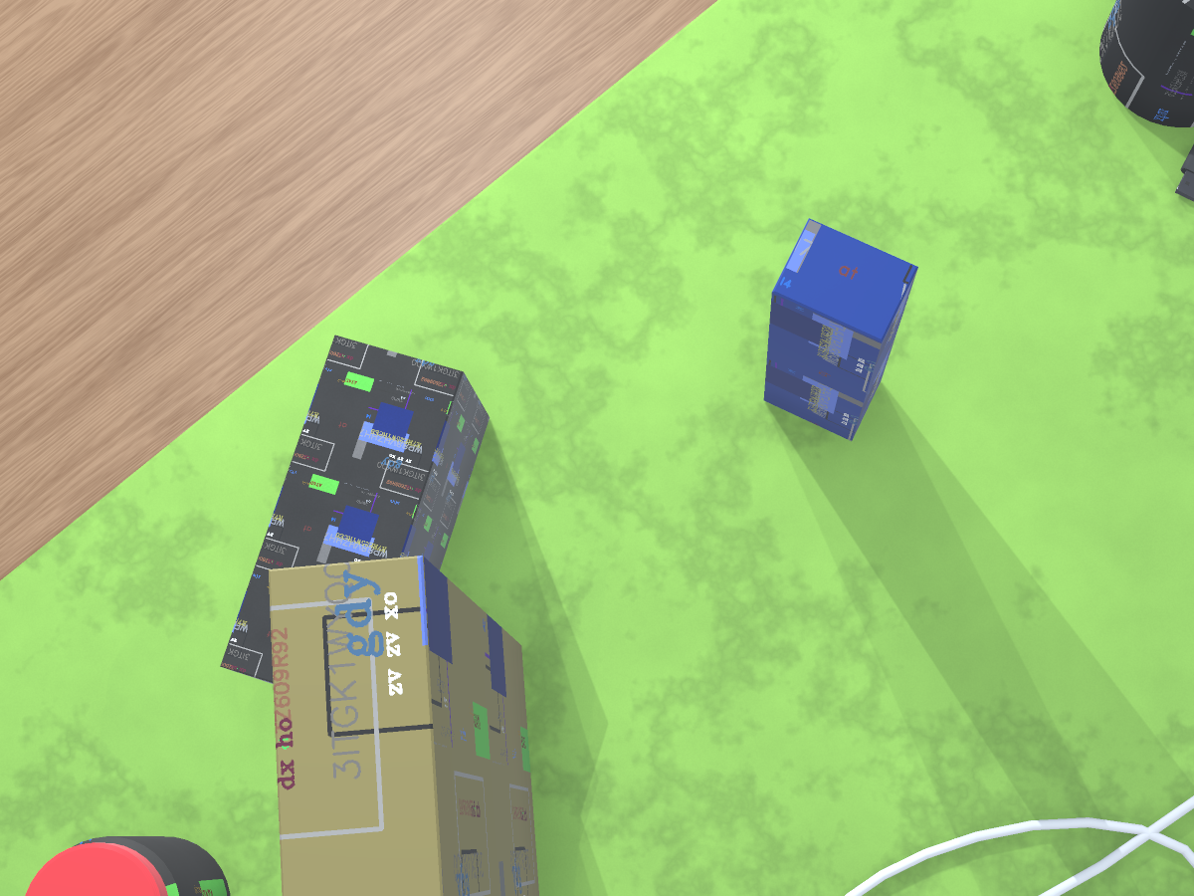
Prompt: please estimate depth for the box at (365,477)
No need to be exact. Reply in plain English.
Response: Along the camera's viewing axis, the box at (365,477) is 0.84 metres out.

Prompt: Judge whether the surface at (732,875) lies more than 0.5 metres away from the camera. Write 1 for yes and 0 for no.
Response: 1

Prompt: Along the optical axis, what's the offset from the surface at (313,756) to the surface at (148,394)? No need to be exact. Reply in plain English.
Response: Behind the surface at (313,756), at a greater camera distance, sits the surface at (148,394), by 1.23 metres.

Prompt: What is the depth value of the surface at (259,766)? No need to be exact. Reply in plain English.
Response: As far as I can tell, the surface at (259,766) is 0.91 metres from the camera.

